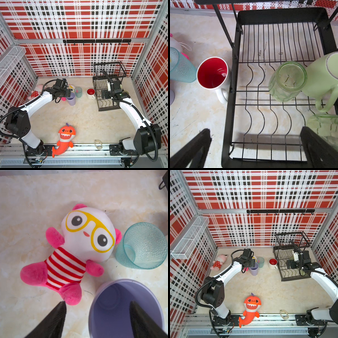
Point <70, 332> and point <160, 196> differ in depth, and the closer of them is point <70, 332>.
The range from the camera to the teal cup near <143, 245> is 19.9 cm.
The 3D distance between the panda plush near <77, 243> and the teal cup near <143, 245> comes to 14.8 cm.
The range from the camera to the panda plush near <77, 243> is 17.3 cm.
Between point <158, 261> and point <98, 300>, the one that comes first in depth is point <158, 261>.
The camera is separated from point <50, 234> by 17.9 cm.
